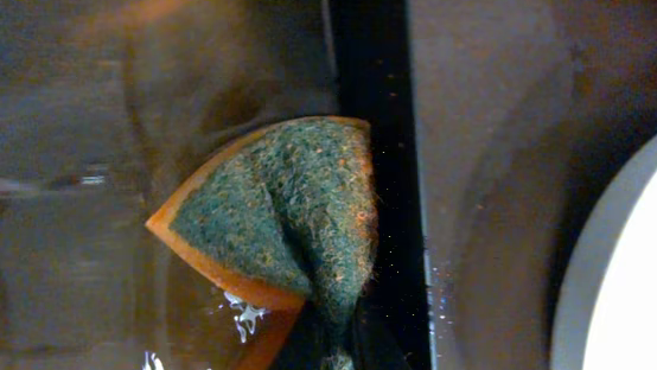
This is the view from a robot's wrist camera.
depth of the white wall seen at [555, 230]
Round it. I can't answer that: there isn't a white wall in the photo.
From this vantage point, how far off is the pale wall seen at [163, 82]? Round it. This photo doesn't show any pale wall.
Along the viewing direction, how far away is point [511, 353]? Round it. 14 centimeters
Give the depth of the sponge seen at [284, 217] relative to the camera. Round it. 10 centimeters
